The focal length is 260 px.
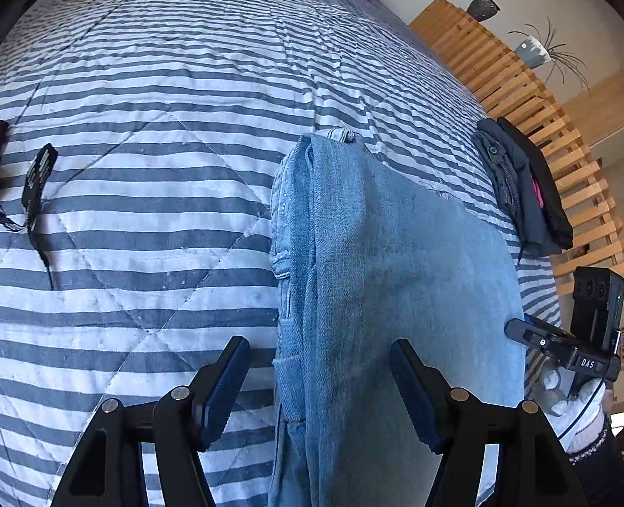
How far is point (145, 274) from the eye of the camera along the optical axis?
0.399 ft

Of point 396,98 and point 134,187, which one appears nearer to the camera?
point 134,187

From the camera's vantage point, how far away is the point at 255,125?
0.18 m

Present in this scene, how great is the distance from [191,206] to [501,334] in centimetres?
26.2

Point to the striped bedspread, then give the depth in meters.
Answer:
[148,245], 0.127 meters

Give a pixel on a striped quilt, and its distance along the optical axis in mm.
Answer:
(148,219), 131 mm

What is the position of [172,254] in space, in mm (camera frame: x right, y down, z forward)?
(-78, -1, 132)

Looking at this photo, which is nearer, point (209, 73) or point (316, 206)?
point (316, 206)

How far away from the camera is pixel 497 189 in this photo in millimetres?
374

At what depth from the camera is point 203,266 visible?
0.454 ft

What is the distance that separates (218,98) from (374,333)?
0.687 ft

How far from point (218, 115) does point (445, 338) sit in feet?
0.74

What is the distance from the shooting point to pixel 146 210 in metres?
0.13

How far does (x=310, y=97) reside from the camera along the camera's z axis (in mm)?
225

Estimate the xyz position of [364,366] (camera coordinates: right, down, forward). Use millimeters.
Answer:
(24, 51, 108)

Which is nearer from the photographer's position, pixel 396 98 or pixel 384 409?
pixel 384 409

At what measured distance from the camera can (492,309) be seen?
0.584 feet

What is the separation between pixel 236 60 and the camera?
206 mm

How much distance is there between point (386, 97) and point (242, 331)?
0.33 m

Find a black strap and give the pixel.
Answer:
[38,180]
